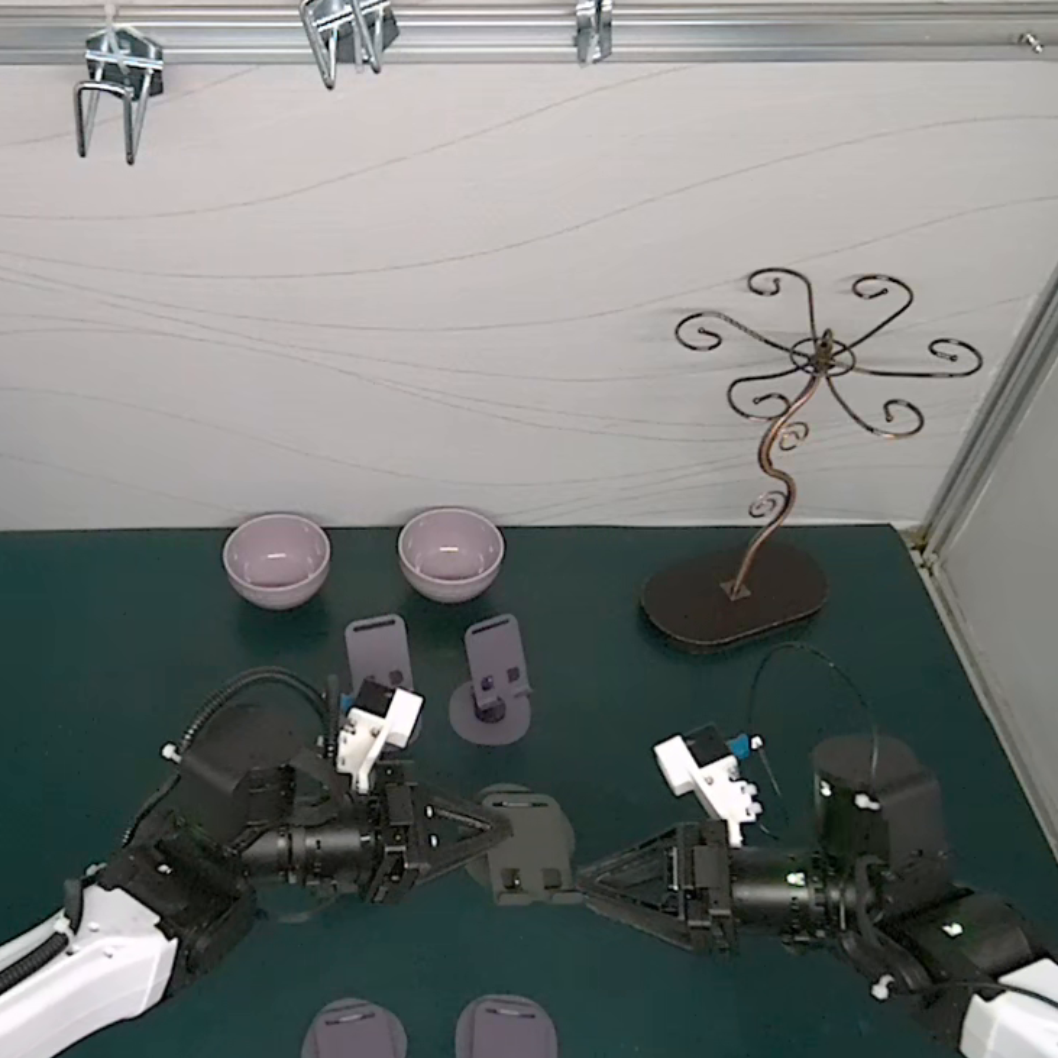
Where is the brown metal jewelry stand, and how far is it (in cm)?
(733, 597), 117.2 cm
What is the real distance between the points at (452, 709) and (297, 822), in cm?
43.6
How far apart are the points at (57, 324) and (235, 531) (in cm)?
27.4
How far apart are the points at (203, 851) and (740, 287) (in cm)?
75.1
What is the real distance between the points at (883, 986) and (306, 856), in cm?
34.4
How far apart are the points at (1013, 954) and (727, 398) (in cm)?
50.3
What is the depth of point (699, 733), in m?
0.739
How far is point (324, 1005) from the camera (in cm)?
89.1
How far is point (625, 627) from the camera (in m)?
1.185
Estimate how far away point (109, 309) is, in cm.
104.6
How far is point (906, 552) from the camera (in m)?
1.250
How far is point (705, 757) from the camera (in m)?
0.725
